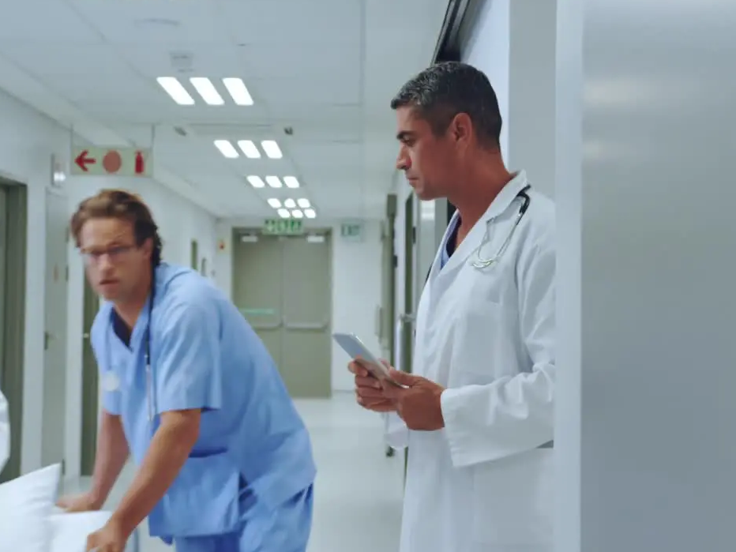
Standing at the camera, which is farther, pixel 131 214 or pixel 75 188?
pixel 75 188

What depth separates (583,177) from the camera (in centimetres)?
123

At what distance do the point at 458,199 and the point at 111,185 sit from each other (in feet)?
26.1

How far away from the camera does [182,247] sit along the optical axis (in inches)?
525

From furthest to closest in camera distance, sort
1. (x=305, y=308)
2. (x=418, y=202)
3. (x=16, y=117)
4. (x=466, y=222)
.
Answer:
1. (x=305, y=308)
2. (x=16, y=117)
3. (x=418, y=202)
4. (x=466, y=222)

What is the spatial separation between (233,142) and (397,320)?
2.13 meters

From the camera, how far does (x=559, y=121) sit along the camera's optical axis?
4.65ft

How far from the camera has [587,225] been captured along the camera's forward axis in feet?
3.99

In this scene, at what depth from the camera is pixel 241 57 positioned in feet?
18.4

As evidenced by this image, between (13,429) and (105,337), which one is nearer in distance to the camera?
(105,337)

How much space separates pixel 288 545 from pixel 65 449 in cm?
605

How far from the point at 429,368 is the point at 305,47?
12.4 feet

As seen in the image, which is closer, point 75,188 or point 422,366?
point 422,366

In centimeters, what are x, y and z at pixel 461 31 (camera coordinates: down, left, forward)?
(-105, -40, 434)

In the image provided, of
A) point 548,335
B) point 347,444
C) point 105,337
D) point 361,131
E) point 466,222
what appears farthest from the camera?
point 347,444

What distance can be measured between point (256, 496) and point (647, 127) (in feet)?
5.31

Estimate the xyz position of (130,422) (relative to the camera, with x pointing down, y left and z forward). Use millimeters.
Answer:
(361, 583, 2433)

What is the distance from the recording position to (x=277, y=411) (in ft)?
7.93

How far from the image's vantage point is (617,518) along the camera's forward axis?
108cm

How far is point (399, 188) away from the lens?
10.7 m

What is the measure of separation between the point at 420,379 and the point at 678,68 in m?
1.03

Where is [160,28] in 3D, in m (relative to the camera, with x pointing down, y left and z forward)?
(-1.24, 1.04, 4.96)

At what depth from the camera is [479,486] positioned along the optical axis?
1806 mm
